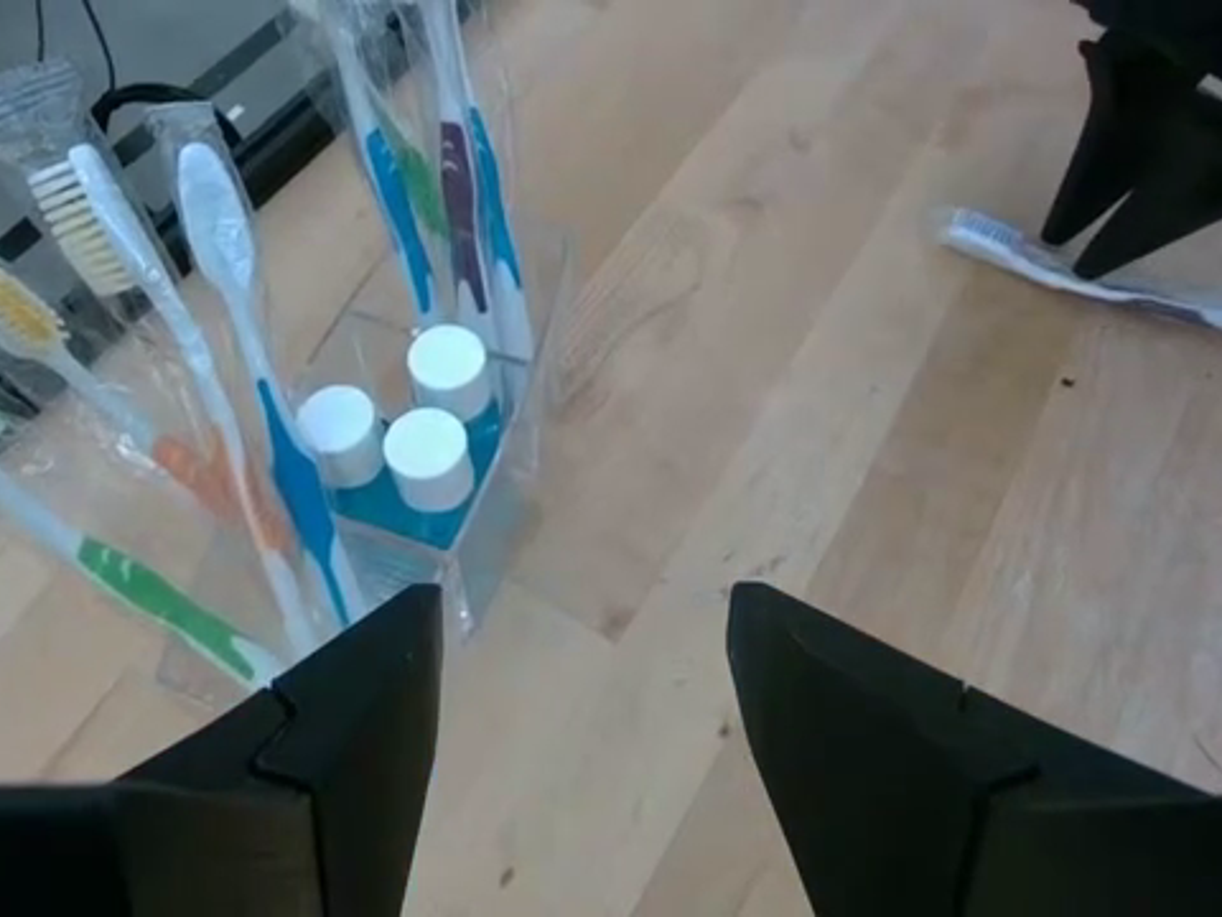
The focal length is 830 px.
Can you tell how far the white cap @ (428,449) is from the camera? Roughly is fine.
Its depth is about 22 centimetres.
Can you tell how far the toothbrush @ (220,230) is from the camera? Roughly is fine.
Its depth is about 19 centimetres.
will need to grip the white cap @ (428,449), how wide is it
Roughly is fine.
About 2 centimetres, judging by the image.
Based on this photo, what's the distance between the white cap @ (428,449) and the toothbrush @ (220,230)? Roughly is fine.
Around 7 centimetres.
